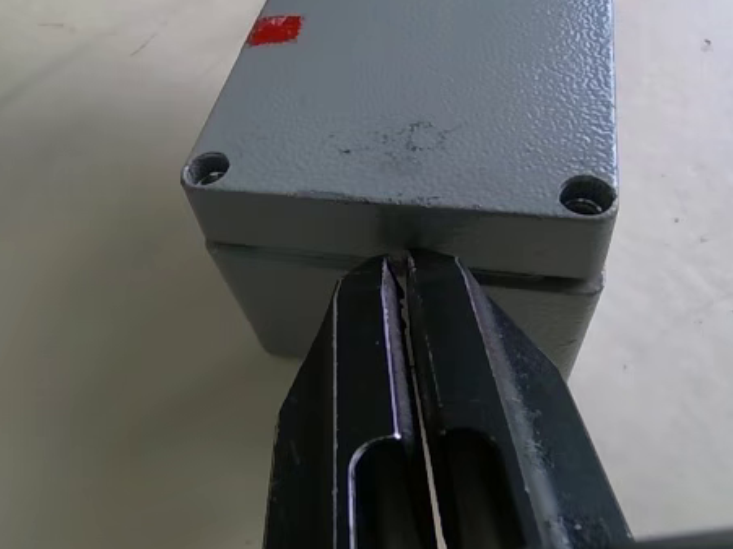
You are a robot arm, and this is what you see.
If you measured from the camera, would the lid at (423, 82) or the surface at (720, 95) be closer?
=> The lid at (423, 82).
Say the depth of the surface at (537, 111).
=> 10.2 cm.
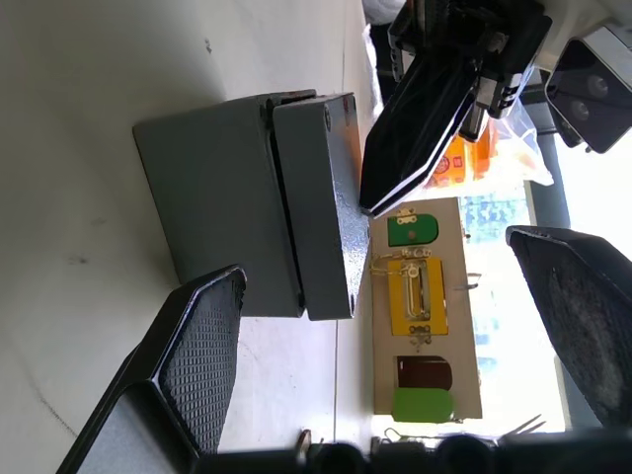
If you measured from the camera, would the surface at (28, 287) or the box at (213, 203) be closer?
=> The surface at (28, 287).
Say the depth of the surface at (96, 187).
=> 9.9 cm.
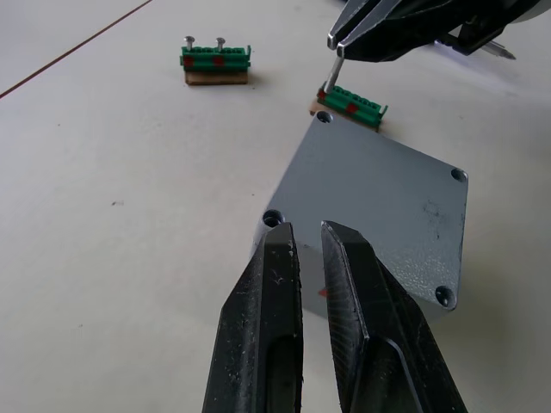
If you measured from the camera, would the lid at (379, 215) or the surface at (115, 244) be closer?
=> The lid at (379, 215).
Say the depth of the surface at (402, 188).
=> 14.6 cm.
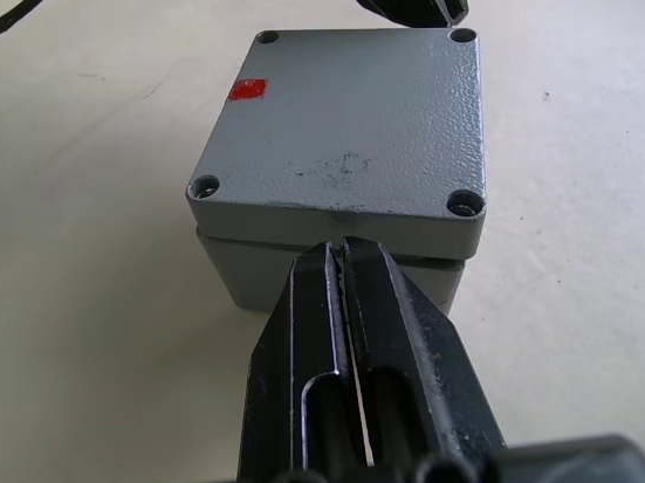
If you measured from the camera, would the surface at (383, 292) or the surface at (571, 173) be closer?
=> The surface at (383, 292).
Say the depth of the surface at (597, 213).
=> 18.3 cm.
